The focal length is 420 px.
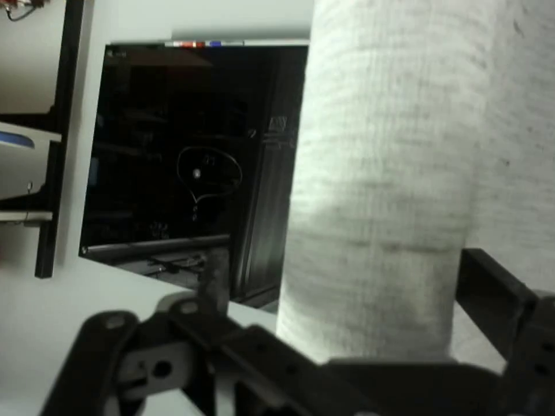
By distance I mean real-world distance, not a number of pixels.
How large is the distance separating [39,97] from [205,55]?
82.7 cm

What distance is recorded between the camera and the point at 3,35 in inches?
73.92

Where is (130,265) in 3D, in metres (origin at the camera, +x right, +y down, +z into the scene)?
(-0.603, 0.236, 1.716)

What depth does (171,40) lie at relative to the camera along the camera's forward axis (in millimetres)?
1641

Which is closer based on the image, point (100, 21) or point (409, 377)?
point (409, 377)

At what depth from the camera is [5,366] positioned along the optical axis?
2021 millimetres

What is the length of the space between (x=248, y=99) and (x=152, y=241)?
2.230ft

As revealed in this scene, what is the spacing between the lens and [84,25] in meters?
1.762

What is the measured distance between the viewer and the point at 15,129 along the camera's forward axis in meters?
1.618

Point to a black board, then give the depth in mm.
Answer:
(176,149), 1610 mm

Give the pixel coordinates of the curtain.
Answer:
(378, 173)

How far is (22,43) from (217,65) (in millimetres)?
991

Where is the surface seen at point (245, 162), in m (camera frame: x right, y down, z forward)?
(-0.114, -0.163, 1.519)

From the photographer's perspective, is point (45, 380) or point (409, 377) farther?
point (45, 380)

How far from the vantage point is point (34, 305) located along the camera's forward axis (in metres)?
1.935

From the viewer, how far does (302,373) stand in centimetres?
8.4

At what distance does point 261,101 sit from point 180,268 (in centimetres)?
70.4

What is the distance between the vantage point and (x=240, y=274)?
155.8cm
